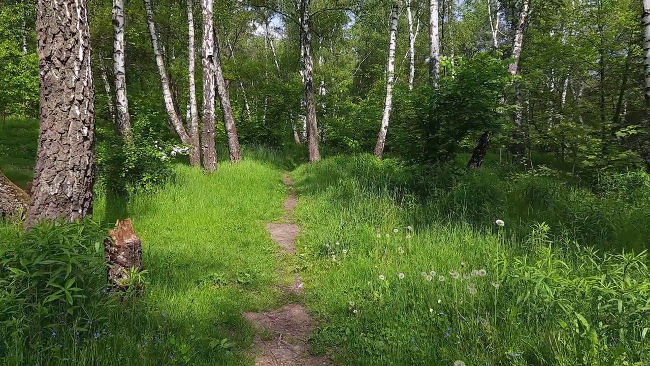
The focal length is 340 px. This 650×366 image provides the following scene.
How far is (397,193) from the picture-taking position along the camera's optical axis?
6.37m

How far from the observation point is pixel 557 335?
230 centimetres

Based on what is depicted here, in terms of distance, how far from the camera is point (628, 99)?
1229 centimetres

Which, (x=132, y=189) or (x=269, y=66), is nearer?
(x=132, y=189)

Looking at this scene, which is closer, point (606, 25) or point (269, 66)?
point (606, 25)

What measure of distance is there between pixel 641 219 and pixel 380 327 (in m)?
4.18

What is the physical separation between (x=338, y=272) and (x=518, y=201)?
3.52m

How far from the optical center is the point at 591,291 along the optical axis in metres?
2.66

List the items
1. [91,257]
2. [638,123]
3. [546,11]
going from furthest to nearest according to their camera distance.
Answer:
[546,11]
[638,123]
[91,257]

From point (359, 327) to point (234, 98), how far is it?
1619cm

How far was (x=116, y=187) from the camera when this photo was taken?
634 centimetres

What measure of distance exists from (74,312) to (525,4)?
41.0 ft

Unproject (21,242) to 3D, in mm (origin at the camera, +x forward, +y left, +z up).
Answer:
(2680, 2418, -471)

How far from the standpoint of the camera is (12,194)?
4496 mm

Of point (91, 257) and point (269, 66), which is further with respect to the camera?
point (269, 66)

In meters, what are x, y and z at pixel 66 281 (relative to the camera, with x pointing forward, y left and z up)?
(2.43, 1.86, -0.71)

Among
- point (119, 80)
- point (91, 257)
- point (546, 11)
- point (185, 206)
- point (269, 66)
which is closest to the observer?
point (91, 257)

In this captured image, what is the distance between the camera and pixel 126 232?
3.05m

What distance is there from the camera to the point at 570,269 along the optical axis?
2.80 m

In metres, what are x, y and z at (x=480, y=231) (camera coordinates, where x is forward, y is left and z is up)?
(4.44, -2.05, -0.63)

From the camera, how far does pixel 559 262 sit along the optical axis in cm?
306

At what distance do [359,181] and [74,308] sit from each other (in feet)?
17.6

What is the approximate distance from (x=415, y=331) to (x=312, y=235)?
2773 millimetres
